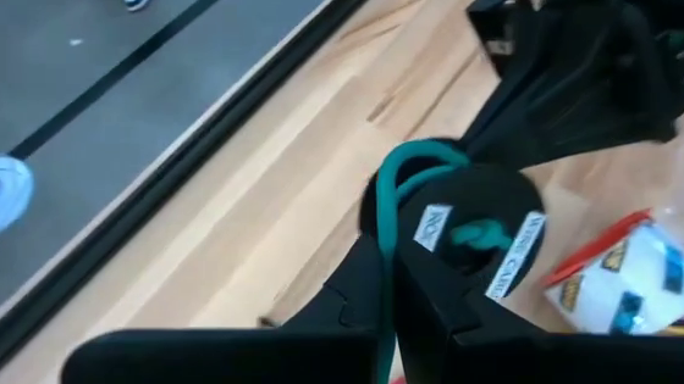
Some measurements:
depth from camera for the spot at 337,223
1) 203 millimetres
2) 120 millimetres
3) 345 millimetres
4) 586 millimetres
3) 345 millimetres

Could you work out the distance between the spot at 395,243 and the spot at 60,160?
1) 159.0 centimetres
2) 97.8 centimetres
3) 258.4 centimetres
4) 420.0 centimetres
1) 159.0 centimetres

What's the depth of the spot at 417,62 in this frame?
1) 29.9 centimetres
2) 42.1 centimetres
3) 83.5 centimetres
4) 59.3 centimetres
2) 42.1 centimetres

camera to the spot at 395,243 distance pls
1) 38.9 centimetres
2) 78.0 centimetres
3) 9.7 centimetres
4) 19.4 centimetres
3) 9.7 centimetres

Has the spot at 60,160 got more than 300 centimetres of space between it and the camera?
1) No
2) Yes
1) No

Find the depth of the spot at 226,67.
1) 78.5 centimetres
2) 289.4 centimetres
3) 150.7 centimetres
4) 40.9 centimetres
3) 150.7 centimetres

